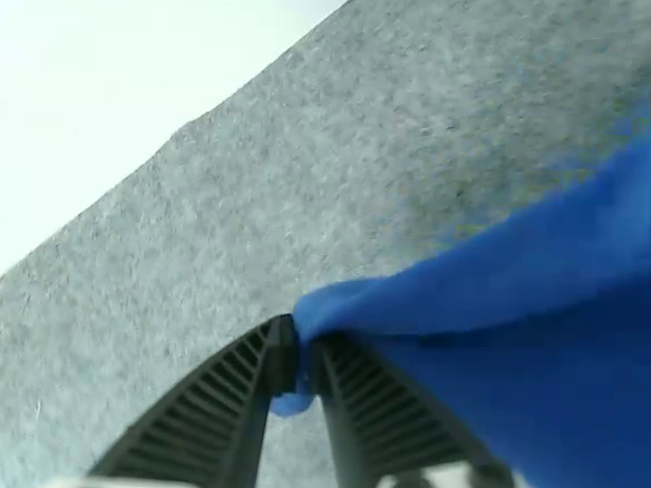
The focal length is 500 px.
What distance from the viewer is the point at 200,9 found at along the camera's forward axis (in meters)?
0.262

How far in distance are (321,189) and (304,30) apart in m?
0.098

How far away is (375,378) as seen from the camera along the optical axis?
10.7cm

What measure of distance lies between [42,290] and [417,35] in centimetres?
30.5

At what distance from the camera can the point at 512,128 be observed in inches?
9.15

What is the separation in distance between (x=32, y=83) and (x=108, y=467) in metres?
0.250

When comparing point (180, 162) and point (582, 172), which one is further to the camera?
point (180, 162)

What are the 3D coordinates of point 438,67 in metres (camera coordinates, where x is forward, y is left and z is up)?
(0.255, -0.057, 0.089)

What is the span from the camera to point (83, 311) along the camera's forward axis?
339 mm

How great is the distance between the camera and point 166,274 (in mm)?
312

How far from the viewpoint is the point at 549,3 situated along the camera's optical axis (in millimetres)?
236

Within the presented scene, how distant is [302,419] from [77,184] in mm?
218

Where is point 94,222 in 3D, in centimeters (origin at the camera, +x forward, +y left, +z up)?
(35.3, 16.1, 1.5)

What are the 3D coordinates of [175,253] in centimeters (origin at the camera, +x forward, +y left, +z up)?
(31.2, 9.3, -0.6)

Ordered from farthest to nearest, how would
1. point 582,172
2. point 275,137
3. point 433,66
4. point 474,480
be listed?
point 275,137 → point 433,66 → point 582,172 → point 474,480

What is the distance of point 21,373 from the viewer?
1.163 ft

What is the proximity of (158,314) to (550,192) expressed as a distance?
0.228 meters

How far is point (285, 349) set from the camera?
0.120 m

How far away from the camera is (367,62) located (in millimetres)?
275

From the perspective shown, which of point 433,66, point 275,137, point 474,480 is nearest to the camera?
point 474,480

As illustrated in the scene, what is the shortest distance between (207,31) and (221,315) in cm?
15.7

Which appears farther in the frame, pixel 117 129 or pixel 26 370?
pixel 26 370

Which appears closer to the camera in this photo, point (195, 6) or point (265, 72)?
point (195, 6)
